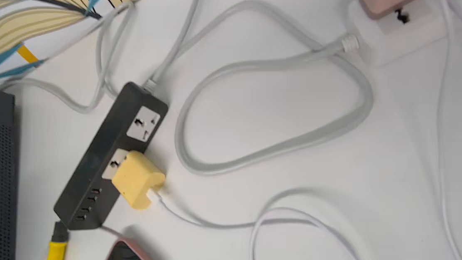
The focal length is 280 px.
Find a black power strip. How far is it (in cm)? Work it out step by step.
Location: (138, 112)
Edges: (70, 229), (148, 93)
Size in pixels = √((148 − 70)² + (229 − 93)²) = 157 px
Physical size ≈ 15.9 cm
Depth = focal length × physical size / size in pixels = 280 × 15.9 / 157 = 28.4 cm
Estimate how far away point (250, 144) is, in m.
0.280
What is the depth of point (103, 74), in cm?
38.4
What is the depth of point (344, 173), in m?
0.236
